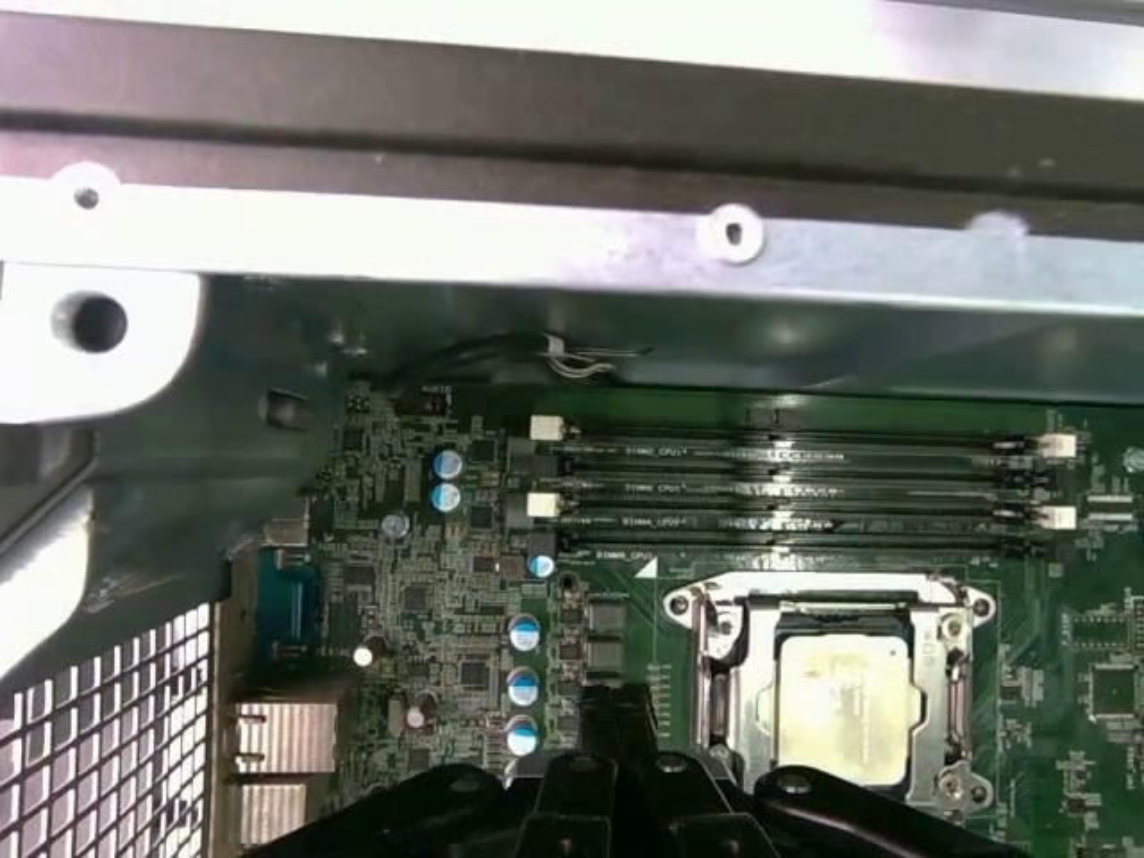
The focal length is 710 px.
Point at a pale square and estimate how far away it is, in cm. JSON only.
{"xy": [844, 706], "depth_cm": 20.2}
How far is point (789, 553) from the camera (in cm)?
20.8
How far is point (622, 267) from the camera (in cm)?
5.6
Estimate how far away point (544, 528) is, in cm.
19.8
